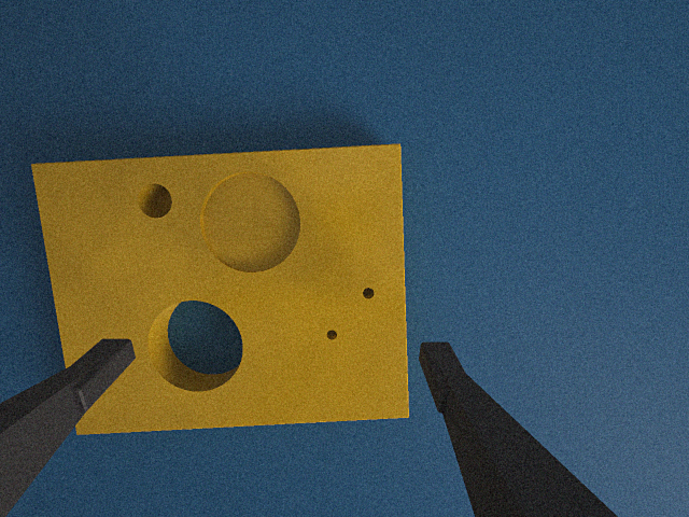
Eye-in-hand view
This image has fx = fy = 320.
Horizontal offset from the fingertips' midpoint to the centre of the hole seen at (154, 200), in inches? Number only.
3.2
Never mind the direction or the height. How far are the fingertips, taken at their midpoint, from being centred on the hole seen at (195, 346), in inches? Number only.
1.8
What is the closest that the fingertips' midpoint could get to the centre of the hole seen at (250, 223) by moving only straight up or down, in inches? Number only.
2.0
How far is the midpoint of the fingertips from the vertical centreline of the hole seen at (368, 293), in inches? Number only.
1.5
